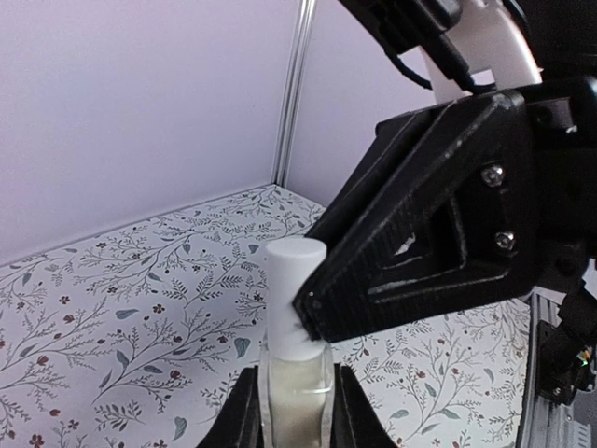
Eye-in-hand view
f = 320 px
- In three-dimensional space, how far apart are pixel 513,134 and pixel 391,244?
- 0.05 m
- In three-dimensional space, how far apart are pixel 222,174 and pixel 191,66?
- 0.27 m
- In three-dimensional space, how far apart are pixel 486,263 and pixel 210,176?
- 0.69 m
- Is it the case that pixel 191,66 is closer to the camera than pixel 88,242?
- no
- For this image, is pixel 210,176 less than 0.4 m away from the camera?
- no
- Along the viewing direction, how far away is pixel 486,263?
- 0.09 m
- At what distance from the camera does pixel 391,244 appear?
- 0.08 m
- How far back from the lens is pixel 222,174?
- 0.75 m
